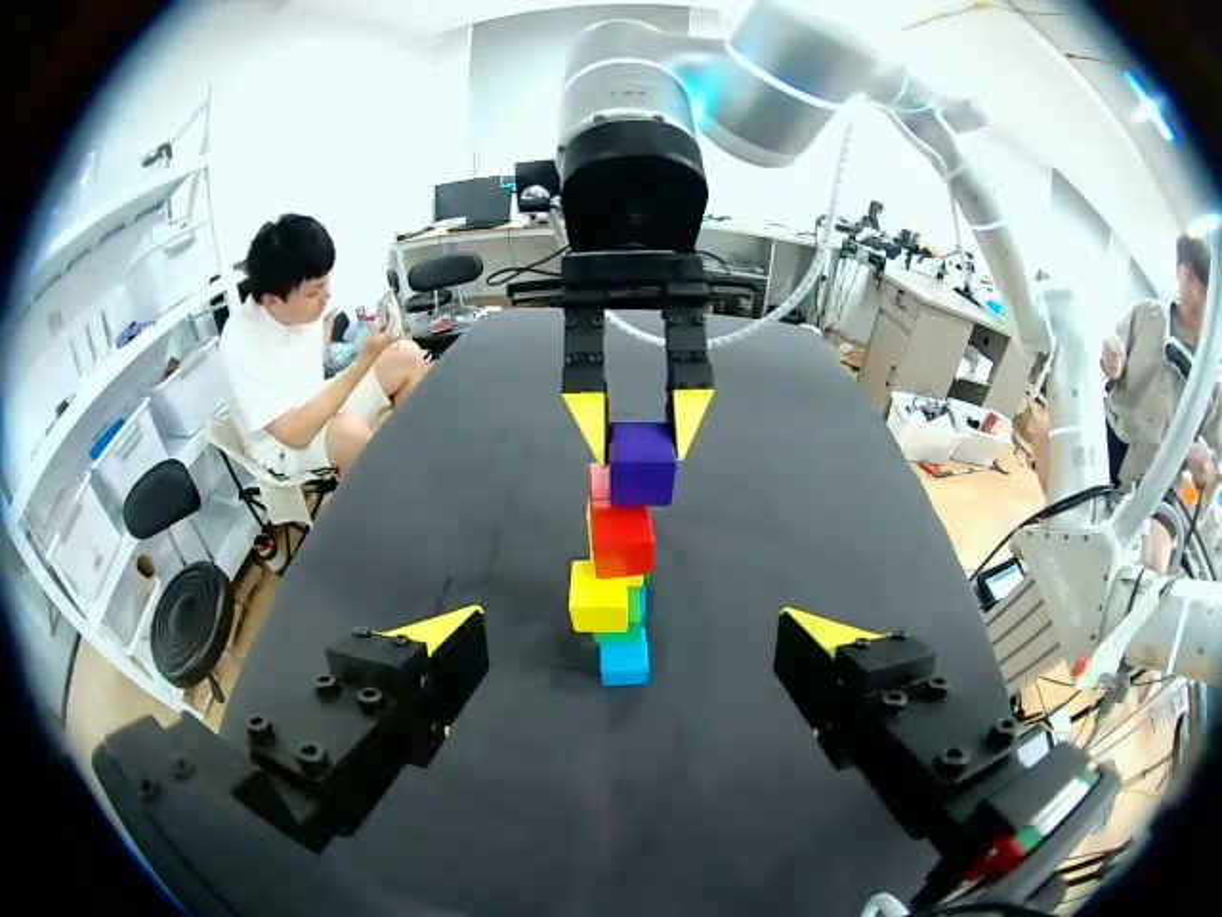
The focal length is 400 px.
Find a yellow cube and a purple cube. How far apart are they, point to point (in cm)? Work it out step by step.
Yellow cube: pixel (596, 600), depth ≈ 20.2 cm
Purple cube: pixel (642, 447), depth ≈ 19.2 cm
Difference across the image ≈ 8.2 cm
Depth difference = 20.2 − 19.2 = 1.0 cm
Straight-line distance = √(difference across the image² + depth difference²) = √(8.2² + 1.0²) = 8.3 cm
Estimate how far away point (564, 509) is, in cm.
36.8
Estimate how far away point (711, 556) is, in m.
0.331
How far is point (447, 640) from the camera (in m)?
0.082
